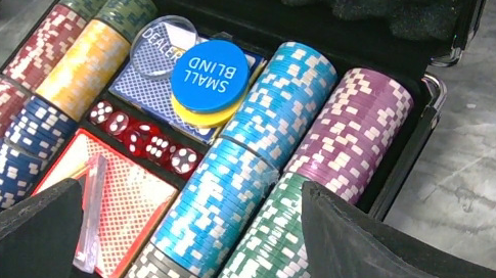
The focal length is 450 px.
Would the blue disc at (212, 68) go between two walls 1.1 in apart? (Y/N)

N

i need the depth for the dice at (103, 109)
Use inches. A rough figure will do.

12 in

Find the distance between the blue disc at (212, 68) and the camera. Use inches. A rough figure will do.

11 in

